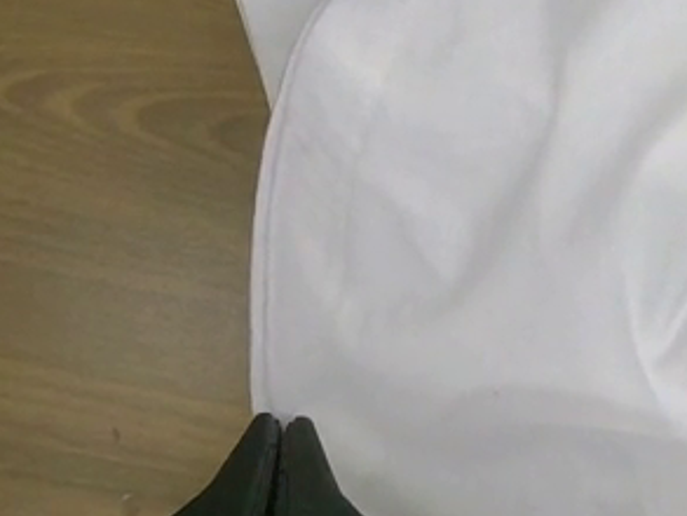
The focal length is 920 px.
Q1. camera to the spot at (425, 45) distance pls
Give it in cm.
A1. 30.0

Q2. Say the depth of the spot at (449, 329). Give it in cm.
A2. 29.4

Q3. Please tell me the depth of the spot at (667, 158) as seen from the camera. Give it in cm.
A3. 30.4

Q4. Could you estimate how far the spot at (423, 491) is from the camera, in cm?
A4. 29.0

